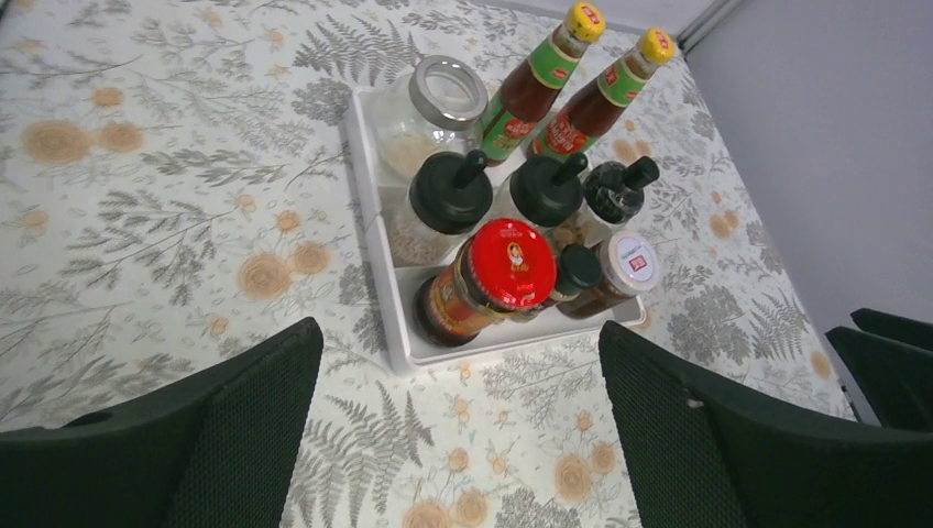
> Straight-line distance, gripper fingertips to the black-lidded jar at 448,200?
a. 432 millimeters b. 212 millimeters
b
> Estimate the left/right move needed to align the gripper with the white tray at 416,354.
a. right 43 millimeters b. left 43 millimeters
b
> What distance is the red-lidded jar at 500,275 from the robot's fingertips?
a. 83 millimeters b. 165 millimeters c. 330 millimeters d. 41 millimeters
b
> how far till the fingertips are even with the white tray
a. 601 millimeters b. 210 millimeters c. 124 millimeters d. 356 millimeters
c
